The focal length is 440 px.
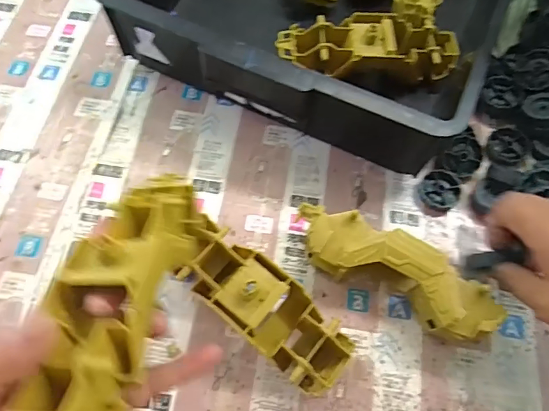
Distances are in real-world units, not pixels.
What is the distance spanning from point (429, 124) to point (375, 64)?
0.12m

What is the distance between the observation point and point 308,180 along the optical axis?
17.06 inches

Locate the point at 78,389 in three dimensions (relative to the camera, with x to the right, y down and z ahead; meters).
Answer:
(-0.091, 0.085, 0.204)

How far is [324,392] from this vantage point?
35.5 cm

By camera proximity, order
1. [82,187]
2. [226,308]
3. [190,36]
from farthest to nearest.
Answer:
[82,187] → [190,36] → [226,308]

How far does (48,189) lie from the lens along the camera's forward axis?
0.42m

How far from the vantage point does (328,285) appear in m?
0.39

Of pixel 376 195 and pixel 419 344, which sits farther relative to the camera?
pixel 376 195

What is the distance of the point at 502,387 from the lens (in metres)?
0.36

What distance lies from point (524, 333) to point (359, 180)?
193 millimetres

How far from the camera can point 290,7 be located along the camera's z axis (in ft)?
1.76

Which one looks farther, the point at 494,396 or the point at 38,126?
the point at 38,126

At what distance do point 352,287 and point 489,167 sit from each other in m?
0.18

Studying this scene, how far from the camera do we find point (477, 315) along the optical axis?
0.33 metres

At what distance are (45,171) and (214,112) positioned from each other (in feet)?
0.57

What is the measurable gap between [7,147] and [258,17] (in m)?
0.31

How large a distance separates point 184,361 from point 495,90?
40.4 cm

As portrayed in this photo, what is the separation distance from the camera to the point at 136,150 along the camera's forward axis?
43.4 centimetres

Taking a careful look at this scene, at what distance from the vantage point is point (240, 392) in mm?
352

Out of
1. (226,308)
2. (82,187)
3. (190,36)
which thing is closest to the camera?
(226,308)

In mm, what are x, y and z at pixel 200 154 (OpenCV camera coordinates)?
(-73, -51, 439)

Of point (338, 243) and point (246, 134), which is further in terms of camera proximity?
point (246, 134)

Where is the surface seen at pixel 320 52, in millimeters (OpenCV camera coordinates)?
(45, -149, 432)
